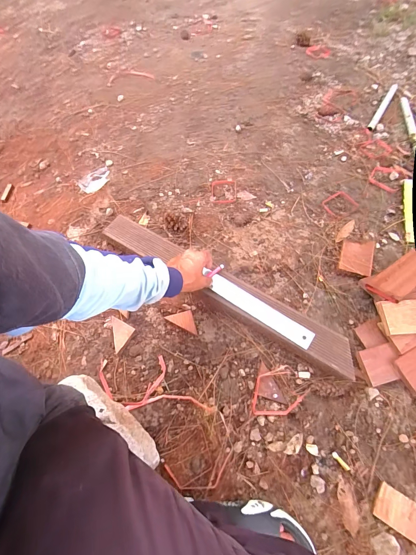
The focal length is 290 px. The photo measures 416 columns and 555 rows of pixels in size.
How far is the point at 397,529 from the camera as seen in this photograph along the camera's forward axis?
432 millimetres

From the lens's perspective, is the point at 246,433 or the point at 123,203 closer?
the point at 246,433

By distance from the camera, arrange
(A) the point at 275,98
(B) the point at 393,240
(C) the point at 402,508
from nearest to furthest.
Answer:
1. (C) the point at 402,508
2. (B) the point at 393,240
3. (A) the point at 275,98

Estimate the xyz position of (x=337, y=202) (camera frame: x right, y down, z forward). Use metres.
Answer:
(0.339, -0.195, 0.751)

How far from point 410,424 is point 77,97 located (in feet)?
4.54

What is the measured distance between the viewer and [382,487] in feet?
1.50

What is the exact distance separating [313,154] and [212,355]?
655mm

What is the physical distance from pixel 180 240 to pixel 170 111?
1.813ft

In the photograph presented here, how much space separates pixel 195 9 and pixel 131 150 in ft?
3.32

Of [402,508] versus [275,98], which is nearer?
[402,508]

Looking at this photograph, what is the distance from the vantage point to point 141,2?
151.5 centimetres

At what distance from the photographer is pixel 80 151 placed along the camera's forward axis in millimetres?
916

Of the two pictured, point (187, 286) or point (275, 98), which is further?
point (275, 98)

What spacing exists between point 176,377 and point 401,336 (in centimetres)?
43.7

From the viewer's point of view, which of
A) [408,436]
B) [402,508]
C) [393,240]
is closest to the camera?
[402,508]

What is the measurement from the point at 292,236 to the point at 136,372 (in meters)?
0.47

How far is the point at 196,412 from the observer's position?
535 mm

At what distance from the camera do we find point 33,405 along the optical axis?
0.898 feet

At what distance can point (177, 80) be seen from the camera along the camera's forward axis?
1.08 metres

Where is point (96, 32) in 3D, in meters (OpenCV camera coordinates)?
(-0.518, -1.136, 1.334)

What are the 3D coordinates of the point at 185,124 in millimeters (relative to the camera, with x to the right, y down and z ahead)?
(-74, -508, 956)

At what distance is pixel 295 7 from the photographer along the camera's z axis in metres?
1.31

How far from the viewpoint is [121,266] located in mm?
389
